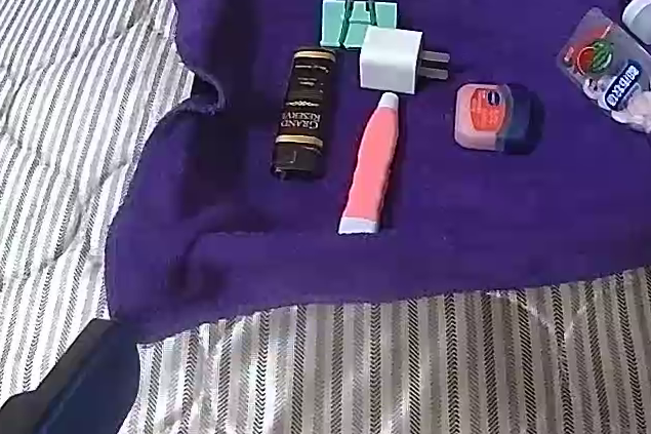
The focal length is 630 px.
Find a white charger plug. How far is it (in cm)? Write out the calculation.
Location: (396, 61)
Edges: (359, 57), (448, 65)
Size in the image = √((448 - 359)² + (65 - 57)²) = 89 px
Real size ≈ 4.6 cm
Distance = focal length × real size / size in the image = 630 × 4.6 / 89 = 32.6 cm
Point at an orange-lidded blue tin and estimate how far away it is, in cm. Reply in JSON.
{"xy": [493, 117], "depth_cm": 29.6}
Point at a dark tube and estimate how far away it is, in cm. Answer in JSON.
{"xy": [306, 127], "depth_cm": 30.2}
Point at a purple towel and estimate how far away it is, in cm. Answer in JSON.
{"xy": [514, 235], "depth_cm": 24.6}
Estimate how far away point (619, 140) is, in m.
0.314
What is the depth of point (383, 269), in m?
0.248
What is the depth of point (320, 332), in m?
0.258
